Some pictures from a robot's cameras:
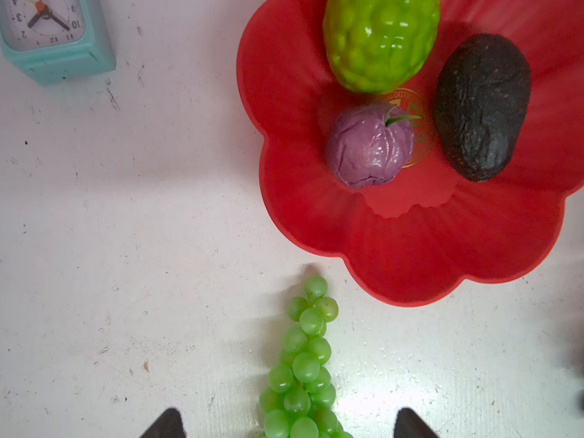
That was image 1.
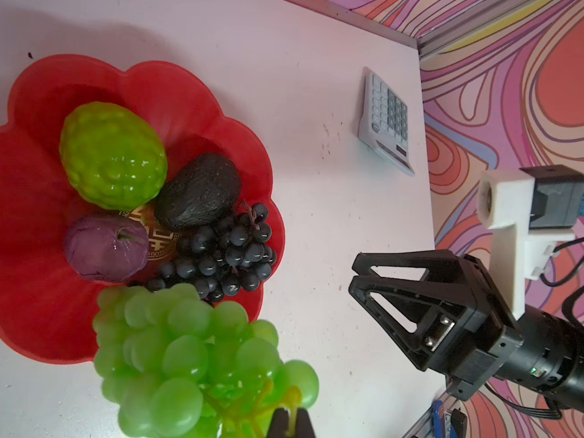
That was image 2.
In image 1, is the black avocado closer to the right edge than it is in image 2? yes
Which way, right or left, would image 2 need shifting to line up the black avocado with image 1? right
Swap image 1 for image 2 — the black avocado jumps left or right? left
